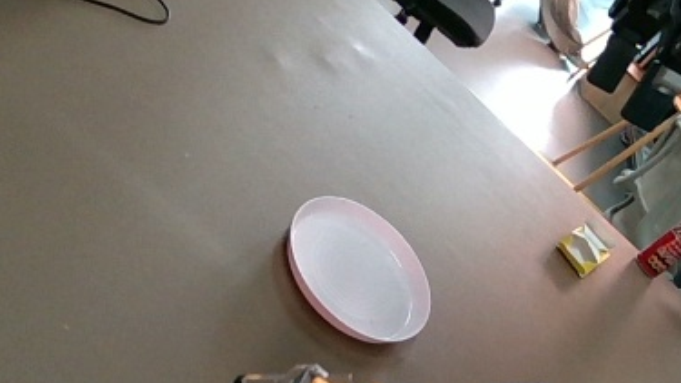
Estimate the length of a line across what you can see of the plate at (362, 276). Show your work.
True span ≈ 18.5 cm
Edges: (298, 212), (418, 331)
Span in pixels = sqrt((418 - 298)^2 + (331 - 212)^2) = 169 px
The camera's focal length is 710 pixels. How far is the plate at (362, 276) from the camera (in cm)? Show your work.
Distance = focal length * true span / span in pixels = 710 * 18.5 / 169 = 77.7 cm
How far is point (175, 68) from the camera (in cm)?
80.1
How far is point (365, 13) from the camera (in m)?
1.29
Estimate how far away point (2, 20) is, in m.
0.67
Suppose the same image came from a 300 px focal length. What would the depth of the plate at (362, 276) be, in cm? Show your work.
Distance = focal length * true span / span in pixels = 300 * 18.5 / 169 = 32.8 cm
